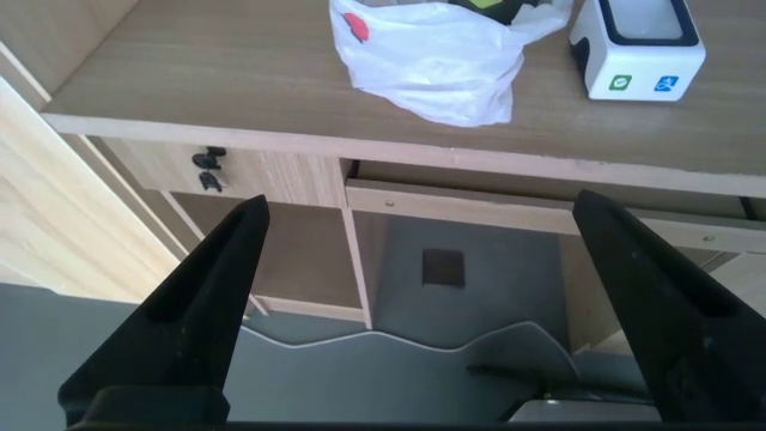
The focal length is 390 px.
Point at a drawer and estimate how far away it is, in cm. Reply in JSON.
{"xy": [299, 178], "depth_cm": 48.7}
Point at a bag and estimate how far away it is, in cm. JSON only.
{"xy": [432, 55], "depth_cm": 33.0}
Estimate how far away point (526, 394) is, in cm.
91.7
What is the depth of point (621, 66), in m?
0.39
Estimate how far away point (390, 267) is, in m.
1.09
